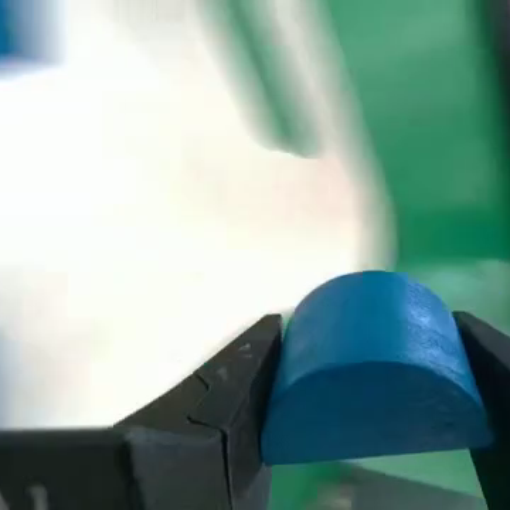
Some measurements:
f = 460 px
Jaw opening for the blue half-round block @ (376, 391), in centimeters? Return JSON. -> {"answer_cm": 3.3}
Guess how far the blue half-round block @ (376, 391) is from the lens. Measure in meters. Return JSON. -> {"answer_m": 0.075}
